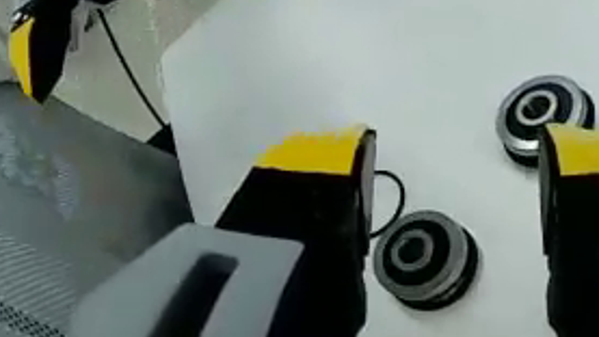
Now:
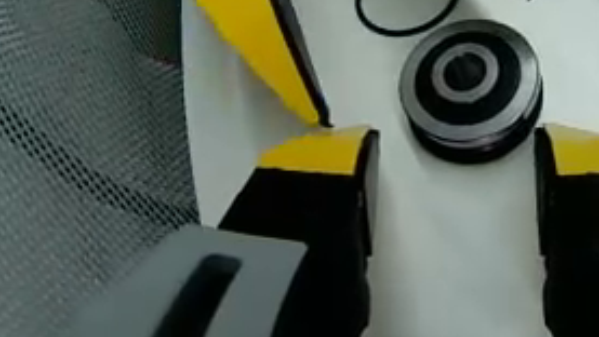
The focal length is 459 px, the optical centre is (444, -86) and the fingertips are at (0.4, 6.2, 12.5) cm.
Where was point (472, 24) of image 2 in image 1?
[411, 216]
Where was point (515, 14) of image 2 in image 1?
[445, 198]
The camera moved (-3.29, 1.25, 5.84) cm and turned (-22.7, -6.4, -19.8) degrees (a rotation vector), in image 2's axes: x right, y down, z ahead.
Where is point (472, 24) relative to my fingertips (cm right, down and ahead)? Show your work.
Same point in image 1: (411, 216)
Lens distortion: too large to triangulate
Depth by eye ≈ 13.9 cm
Right of the camera = (x - centre x) × depth / focal length = (472 - 444) × 13.9 / 459 = 0.8 cm
Down from the camera = (y - centre y) × depth / focal length = (24 - (-86)) × 13.9 / 459 = 3.3 cm
From the fingertips = (right, down, depth) - fingertips = (0.8, 3.3, 13.9) - (0.4, 6.2, 12.5) = (0.4, -2.9, 1.4) cm
Would closing now pinch that exact spot? no
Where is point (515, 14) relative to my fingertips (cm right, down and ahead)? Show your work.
Same point in image 1: (445, 198)
Lens distortion: too large to triangulate
Depth by eye ≈ 15.8 cm
Right of the camera = (x - centre x) × depth / focal length = (515 - 444) × 15.8 / 459 = 2.4 cm
Down from the camera = (y - centre y) × depth / focal length = (14 - (-86)) × 15.8 / 459 = 3.4 cm
From the fingertips = (right, down, depth) - fingertips = (2.4, 3.4, 15.8) - (0.4, 6.2, 12.5) = (2.0, -2.8, 3.3) cm
Would closing now pinch that exact spot? no
